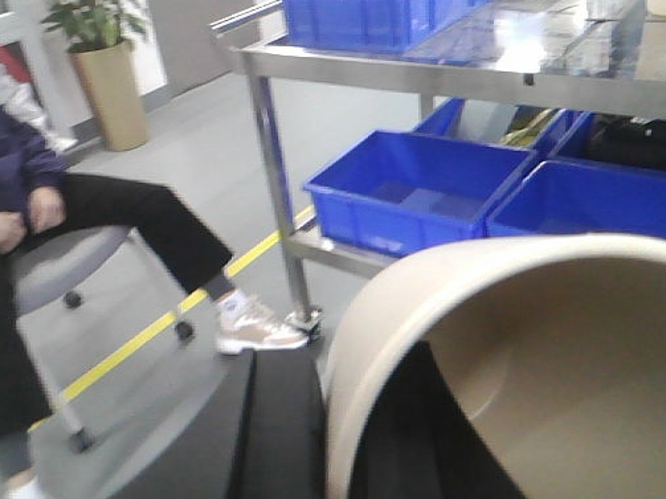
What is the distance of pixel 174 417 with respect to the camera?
175.2 cm

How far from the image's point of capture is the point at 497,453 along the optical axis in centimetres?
15.8

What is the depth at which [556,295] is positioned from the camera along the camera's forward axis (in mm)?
146

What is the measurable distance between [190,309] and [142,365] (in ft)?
0.905

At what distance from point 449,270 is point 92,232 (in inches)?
69.79

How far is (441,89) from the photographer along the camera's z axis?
1.151 m

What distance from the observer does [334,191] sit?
1.541 m

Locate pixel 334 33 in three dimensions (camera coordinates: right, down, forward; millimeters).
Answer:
(3, -458, 1375)

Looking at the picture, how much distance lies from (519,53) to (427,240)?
0.439 m

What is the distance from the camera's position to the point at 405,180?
1.817 m

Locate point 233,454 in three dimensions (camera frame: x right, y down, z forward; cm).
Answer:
(-1.2, 2.5, 8.2)

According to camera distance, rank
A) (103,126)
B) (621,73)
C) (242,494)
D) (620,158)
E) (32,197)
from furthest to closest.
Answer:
(103,126) → (32,197) → (620,158) → (621,73) → (242,494)

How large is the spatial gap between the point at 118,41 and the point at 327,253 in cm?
225.4

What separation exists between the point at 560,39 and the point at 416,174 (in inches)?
24.36

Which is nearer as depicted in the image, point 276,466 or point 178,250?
point 276,466

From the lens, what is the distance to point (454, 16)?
1.419 meters

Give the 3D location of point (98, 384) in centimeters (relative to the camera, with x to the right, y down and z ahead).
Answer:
(-67.7, 39.0, 191.8)

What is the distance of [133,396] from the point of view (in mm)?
1850

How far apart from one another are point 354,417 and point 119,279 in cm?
243.0

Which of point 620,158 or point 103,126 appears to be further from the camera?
point 103,126

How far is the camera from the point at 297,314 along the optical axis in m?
1.848

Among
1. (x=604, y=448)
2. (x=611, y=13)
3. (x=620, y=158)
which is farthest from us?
(x=620, y=158)

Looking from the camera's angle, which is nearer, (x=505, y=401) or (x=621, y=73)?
(x=505, y=401)
